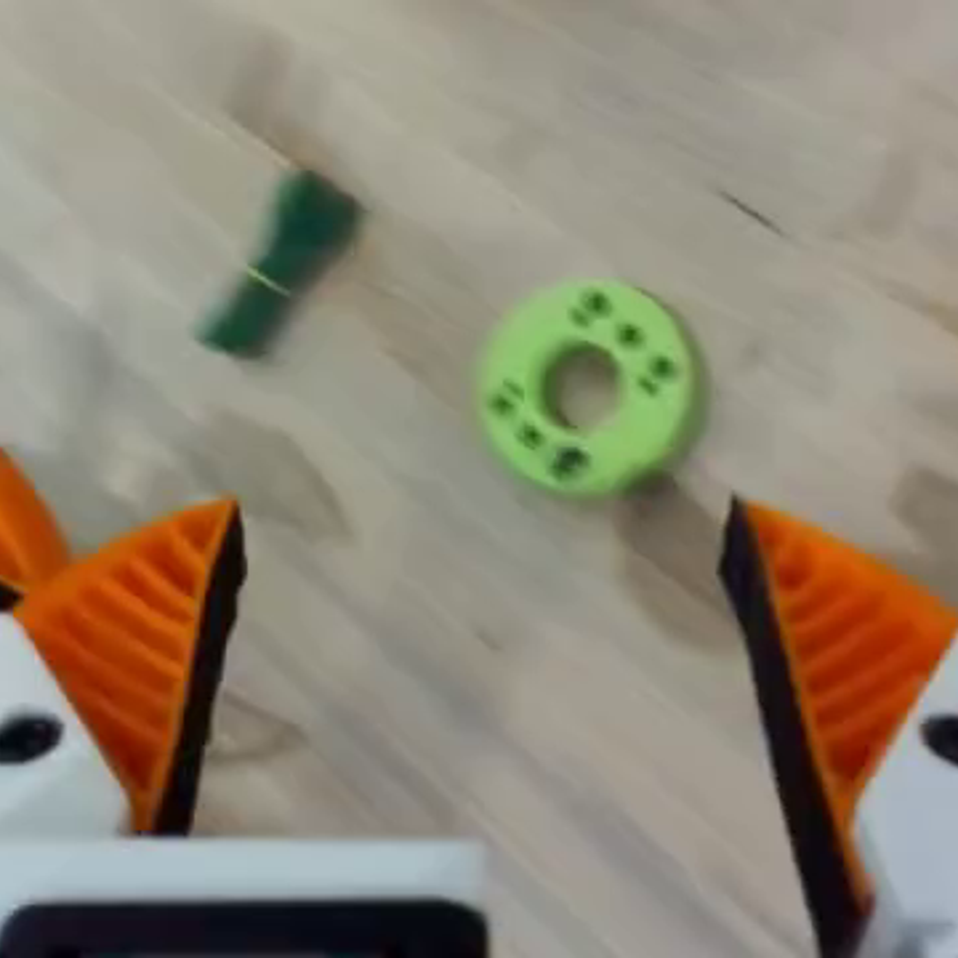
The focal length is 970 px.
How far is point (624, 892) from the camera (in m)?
0.42
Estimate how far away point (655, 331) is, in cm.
37.8
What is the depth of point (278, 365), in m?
0.47
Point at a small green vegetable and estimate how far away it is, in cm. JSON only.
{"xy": [278, 259], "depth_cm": 44.7}
